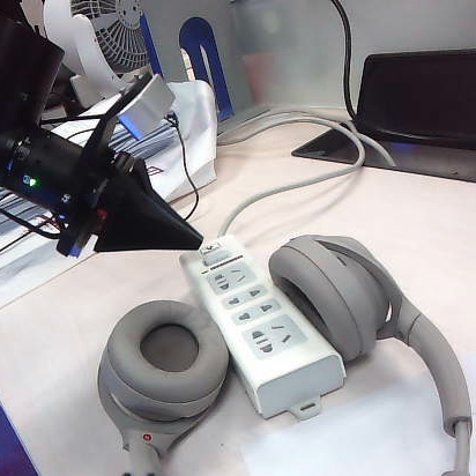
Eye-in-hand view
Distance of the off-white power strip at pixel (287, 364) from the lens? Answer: Close to 31.2 cm.
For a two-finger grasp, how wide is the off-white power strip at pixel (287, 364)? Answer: Somewhere near 5.3 cm.
